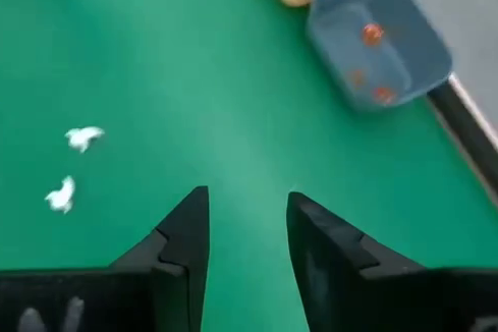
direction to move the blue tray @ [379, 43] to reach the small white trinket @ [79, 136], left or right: left
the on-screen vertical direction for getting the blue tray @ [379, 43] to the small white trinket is down
